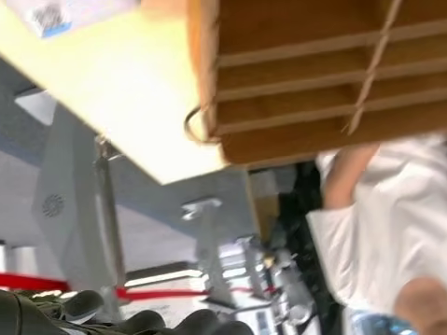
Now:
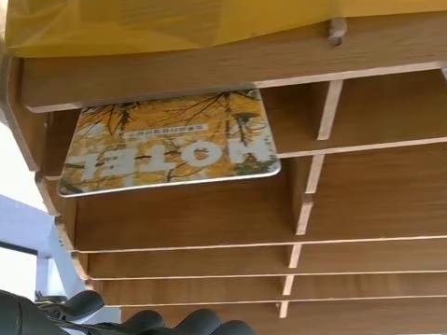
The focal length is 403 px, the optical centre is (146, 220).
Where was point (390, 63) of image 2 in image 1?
out of view
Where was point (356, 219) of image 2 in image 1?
[424, 16]
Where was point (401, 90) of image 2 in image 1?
out of view
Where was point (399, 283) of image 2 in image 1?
[442, 85]
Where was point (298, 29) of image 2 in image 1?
out of view
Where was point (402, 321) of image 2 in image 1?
[441, 123]
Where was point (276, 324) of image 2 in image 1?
[347, 139]
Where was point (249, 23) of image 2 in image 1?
out of view
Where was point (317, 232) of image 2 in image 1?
[397, 28]
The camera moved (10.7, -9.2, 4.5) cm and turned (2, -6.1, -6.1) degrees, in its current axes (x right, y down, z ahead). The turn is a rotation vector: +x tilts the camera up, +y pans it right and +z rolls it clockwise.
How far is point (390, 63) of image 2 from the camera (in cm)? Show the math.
Same point in image 1: out of view, so can't triangulate
Depth ≈ 11.1 cm
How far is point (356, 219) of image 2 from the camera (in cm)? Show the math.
Same point in image 1: (424, 16)
Lens distortion: small
With the camera's turn undone = (424, 16) rotated by (-2, 6.1, 6.1) degrees = (509, 51)
Shift in y = 51 − 219 = -168 px
Pixels from centre = 51 − 220 = -169 px
Depth = (focal length × move down − pixels from centre × move ahead) ÷ shift = (403 × (-9.2) − (-169) × 4.5) ÷ (-168) = (-3707.6 − (-760.5)) ÷ (-168) = -2947.1 ÷ (-168) = 17.5 cm
